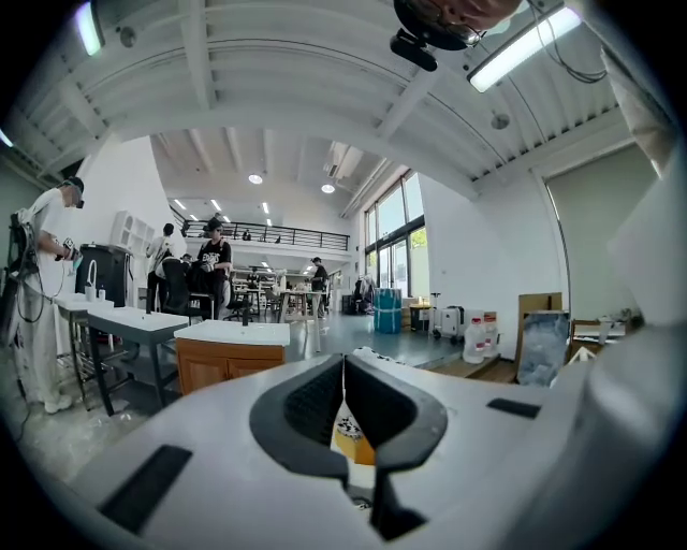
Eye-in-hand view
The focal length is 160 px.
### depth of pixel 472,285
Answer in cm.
231.3 centimeters from the camera.

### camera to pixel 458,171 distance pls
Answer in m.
Estimated at 1.965 meters.

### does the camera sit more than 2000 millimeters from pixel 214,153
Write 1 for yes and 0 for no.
1

